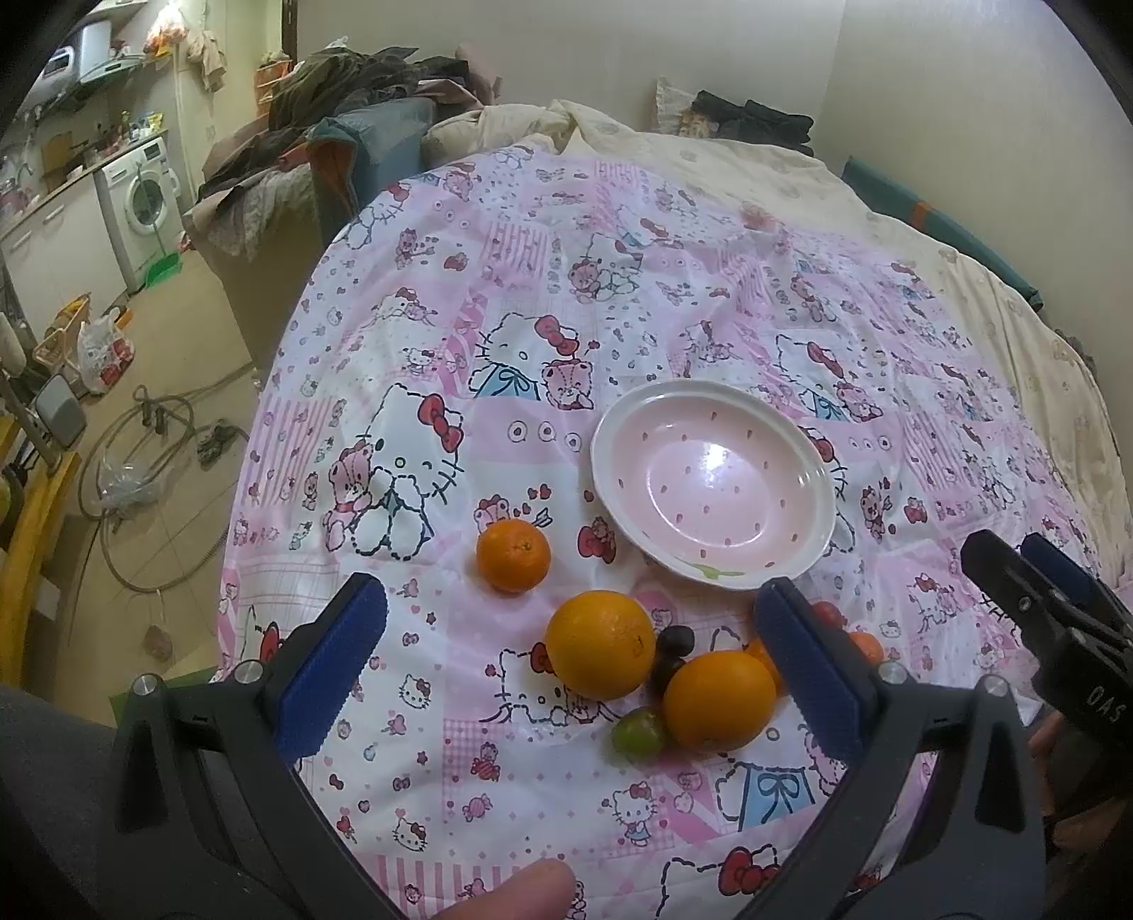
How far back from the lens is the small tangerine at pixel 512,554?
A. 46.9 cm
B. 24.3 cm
B. 24.3 cm

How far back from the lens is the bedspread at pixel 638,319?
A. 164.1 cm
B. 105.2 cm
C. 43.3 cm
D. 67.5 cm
C. 43.3 cm

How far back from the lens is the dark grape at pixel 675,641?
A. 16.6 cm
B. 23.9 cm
B. 23.9 cm

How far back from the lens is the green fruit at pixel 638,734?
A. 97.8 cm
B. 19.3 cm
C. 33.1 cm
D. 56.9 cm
B. 19.3 cm

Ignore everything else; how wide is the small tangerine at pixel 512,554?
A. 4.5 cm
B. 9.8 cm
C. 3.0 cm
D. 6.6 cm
A. 4.5 cm

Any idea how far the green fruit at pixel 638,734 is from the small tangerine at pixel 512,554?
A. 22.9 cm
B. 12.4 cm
B. 12.4 cm

